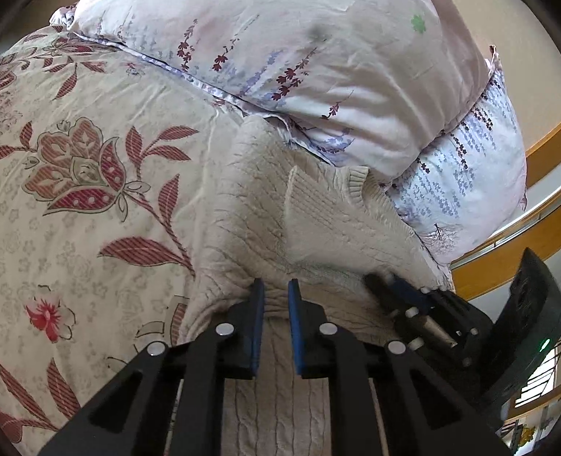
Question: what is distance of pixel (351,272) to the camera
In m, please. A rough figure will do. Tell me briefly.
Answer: 0.19 m, roughly.

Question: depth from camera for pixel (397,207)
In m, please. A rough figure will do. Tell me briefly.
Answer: Somewhere near 0.37 m.

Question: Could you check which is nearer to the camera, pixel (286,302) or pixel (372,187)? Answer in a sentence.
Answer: Pixel (286,302) sits closer.

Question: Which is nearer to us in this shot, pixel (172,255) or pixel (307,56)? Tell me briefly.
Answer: Going with pixel (172,255).

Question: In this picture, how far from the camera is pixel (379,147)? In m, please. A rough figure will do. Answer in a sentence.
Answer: I'd say 0.24 m.

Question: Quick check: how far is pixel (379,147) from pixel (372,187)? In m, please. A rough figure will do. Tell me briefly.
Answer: About 0.07 m apart.

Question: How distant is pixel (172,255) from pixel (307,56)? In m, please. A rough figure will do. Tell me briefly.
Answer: About 0.19 m.

